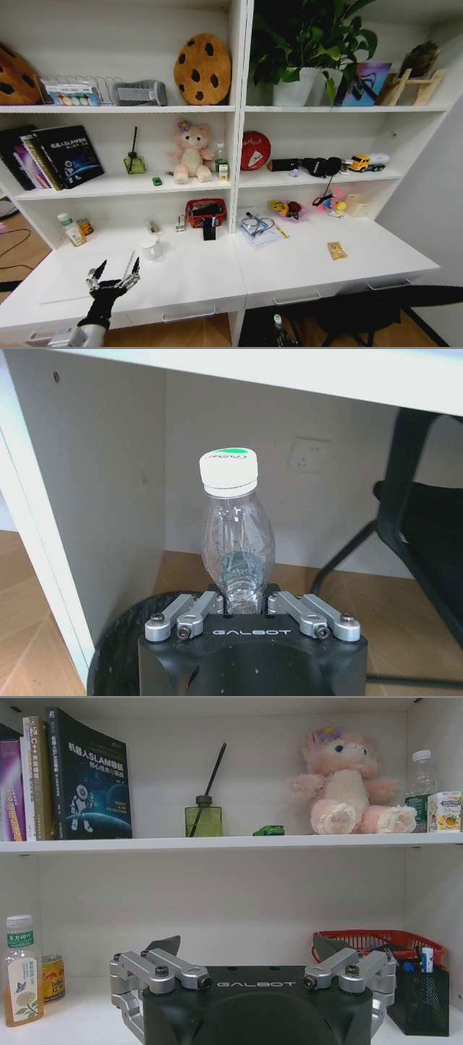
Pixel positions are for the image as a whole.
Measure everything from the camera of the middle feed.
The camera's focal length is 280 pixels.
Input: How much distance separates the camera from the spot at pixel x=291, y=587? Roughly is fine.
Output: 87 centimeters.
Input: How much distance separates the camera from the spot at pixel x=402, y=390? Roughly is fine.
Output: 15 centimeters.
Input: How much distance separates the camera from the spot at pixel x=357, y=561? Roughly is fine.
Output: 94 centimeters.
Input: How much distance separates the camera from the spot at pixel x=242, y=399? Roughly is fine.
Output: 65 centimeters.
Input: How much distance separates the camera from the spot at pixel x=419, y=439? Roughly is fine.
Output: 37 centimeters.
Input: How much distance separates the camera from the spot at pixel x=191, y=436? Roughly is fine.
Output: 70 centimeters.
